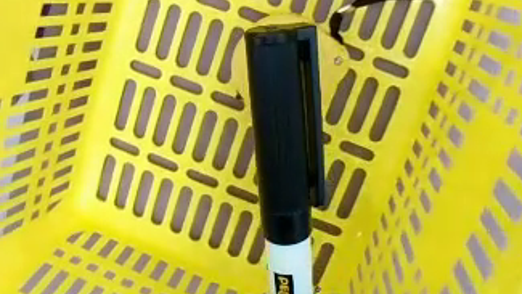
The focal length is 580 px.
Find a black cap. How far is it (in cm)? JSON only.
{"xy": [280, 50], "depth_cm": 11.5}
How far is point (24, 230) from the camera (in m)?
0.34
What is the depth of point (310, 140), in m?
0.12
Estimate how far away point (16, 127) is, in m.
0.29
